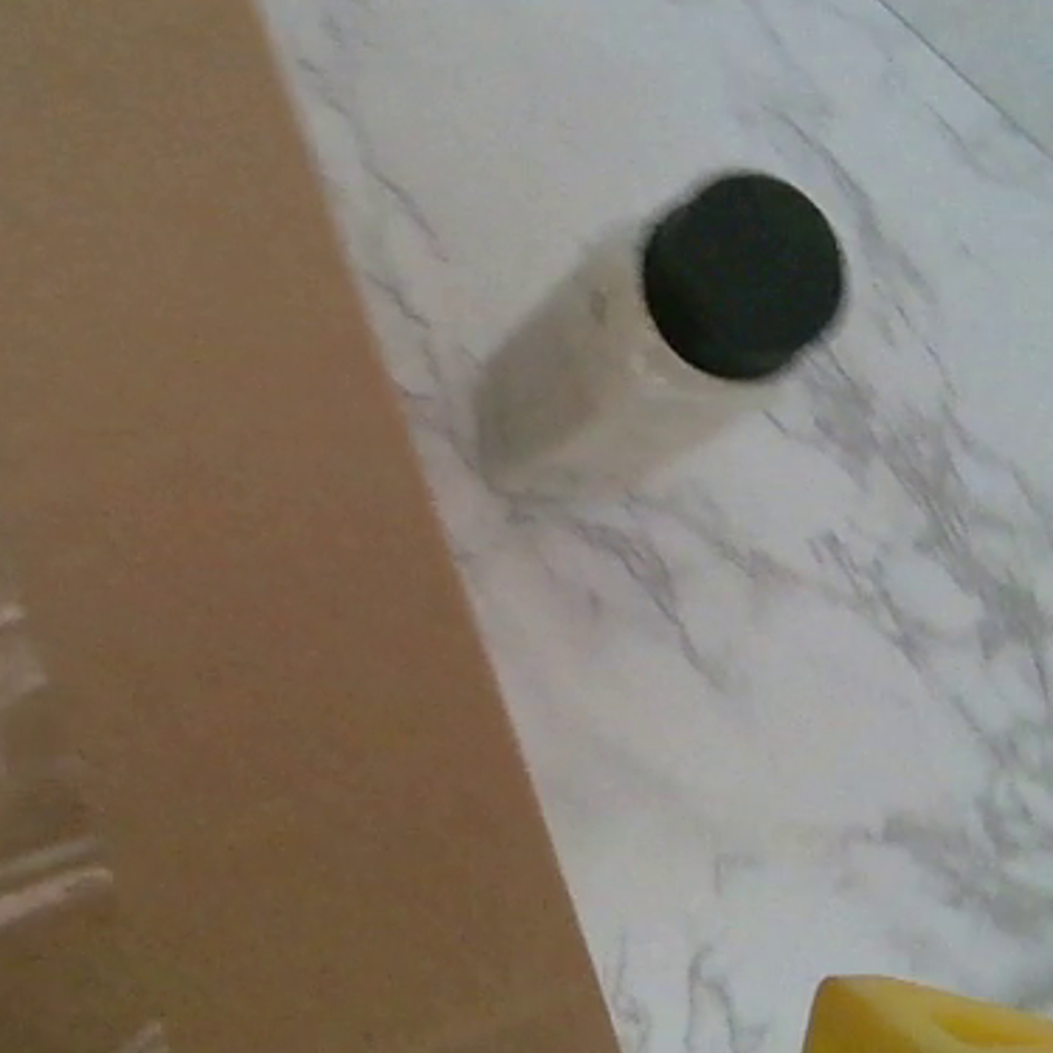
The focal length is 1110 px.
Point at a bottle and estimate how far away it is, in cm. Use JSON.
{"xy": [691, 308], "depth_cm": 22.5}
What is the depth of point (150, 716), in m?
0.11
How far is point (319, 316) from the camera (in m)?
0.13
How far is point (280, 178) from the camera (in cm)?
13.1
